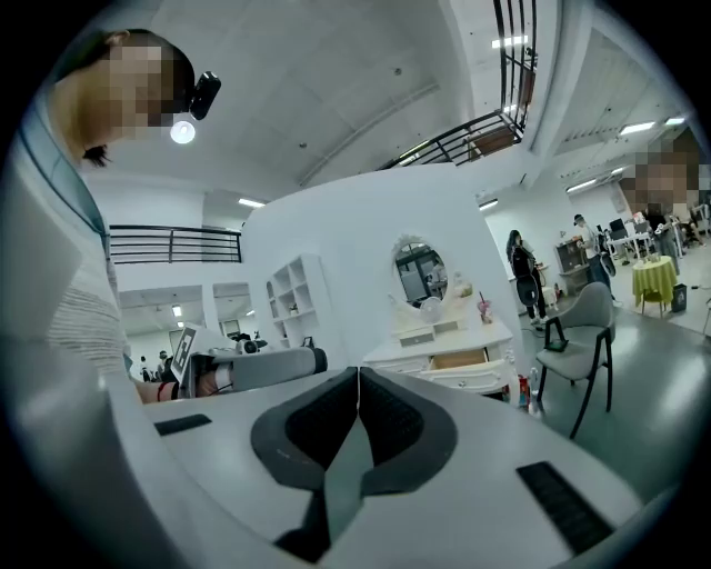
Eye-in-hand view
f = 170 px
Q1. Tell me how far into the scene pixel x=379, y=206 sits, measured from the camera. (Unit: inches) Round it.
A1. Its depth is about 59in.

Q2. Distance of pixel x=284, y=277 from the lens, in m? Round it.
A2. 2.02m.

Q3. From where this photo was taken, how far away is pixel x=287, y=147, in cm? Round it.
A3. It's roughly 376cm from the lens.

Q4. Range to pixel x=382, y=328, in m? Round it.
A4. I'd say 1.55m.

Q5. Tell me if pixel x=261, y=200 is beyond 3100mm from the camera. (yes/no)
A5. Yes.

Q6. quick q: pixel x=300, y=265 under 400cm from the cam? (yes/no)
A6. Yes.

